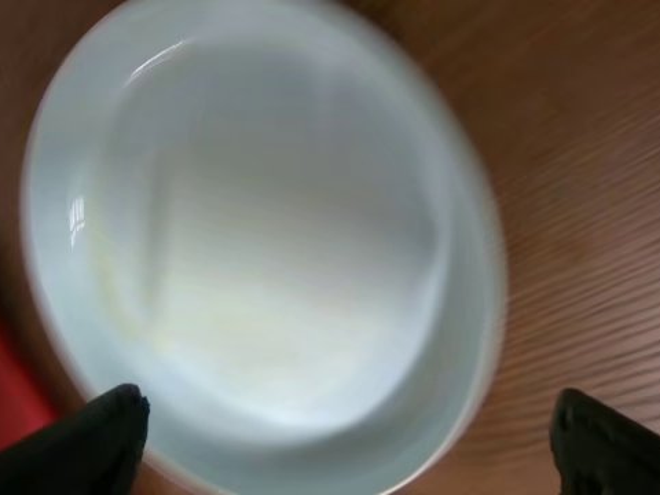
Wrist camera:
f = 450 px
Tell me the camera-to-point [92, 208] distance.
20.1 cm
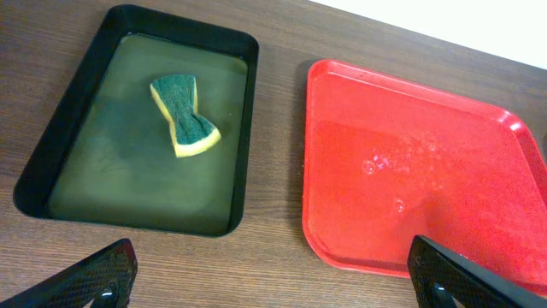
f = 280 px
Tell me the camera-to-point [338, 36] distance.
49.6 cm
